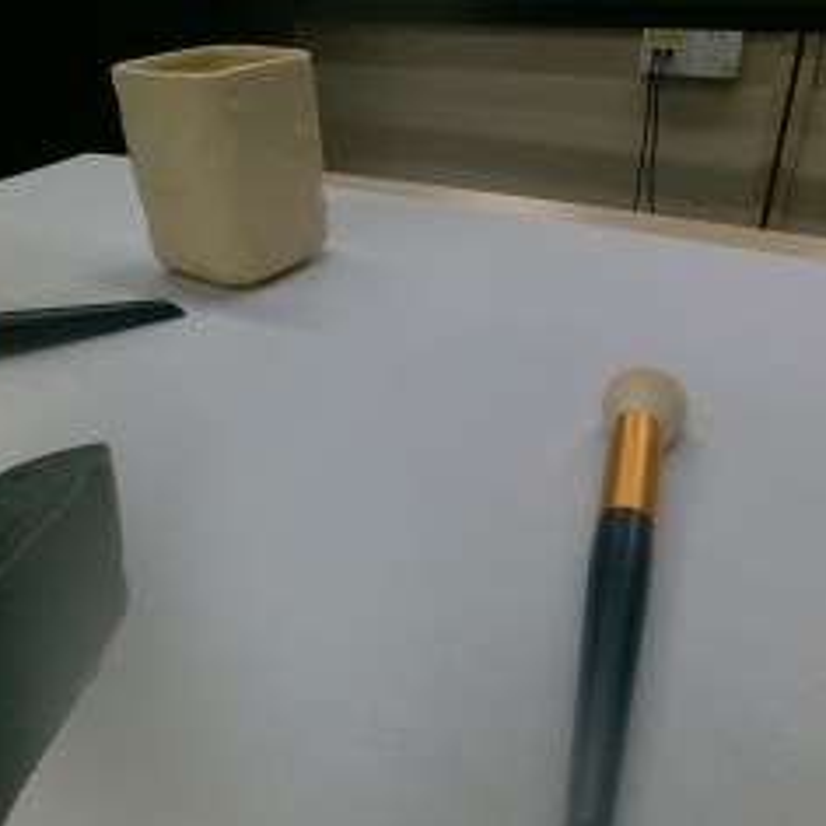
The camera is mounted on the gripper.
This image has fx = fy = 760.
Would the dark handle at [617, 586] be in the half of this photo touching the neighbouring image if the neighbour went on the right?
yes

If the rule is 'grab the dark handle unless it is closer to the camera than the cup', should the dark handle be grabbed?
no

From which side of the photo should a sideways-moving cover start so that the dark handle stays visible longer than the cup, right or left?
left

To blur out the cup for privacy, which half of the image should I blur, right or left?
left

